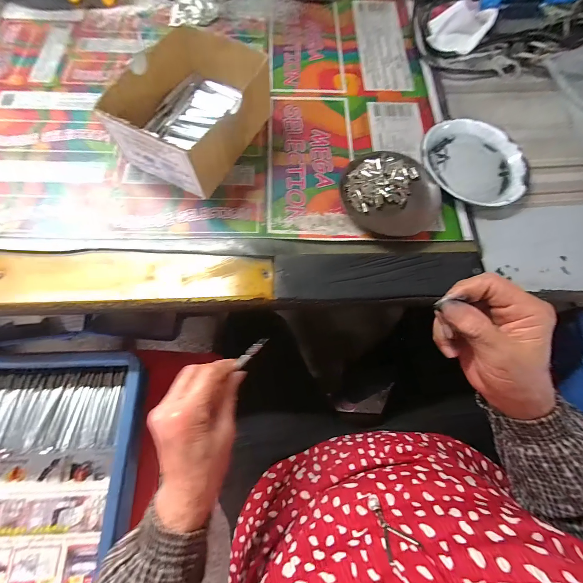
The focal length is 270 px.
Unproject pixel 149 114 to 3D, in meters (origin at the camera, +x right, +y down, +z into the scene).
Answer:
(-0.169, -0.210, 0.324)

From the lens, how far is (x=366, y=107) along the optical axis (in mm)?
376

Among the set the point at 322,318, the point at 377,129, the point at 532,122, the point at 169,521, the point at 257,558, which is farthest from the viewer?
the point at 322,318

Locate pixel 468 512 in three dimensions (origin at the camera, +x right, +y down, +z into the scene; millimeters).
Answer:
(142, 177, 217)

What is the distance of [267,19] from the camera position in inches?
16.91

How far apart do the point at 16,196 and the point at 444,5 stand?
653mm

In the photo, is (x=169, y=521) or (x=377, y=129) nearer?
(x=169, y=521)

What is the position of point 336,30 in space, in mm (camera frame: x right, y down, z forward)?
(71, -412, 431)

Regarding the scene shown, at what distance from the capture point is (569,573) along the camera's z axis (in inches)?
6.71

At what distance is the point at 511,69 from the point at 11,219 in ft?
2.334

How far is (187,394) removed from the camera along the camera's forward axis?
0.743 ft

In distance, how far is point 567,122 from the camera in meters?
0.393

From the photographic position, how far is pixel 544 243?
0.369m

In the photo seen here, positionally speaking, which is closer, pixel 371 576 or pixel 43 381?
pixel 371 576

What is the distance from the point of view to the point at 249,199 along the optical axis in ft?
1.053

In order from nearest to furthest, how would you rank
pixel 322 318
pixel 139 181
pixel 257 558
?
pixel 257 558 → pixel 139 181 → pixel 322 318

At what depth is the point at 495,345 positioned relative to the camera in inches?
7.80

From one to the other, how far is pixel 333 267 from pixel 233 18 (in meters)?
0.437

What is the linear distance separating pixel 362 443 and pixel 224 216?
1.046 feet

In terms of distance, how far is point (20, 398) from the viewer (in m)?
0.344

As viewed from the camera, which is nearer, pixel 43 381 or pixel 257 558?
pixel 257 558

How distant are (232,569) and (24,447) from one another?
0.293 metres

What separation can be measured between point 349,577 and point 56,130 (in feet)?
1.781
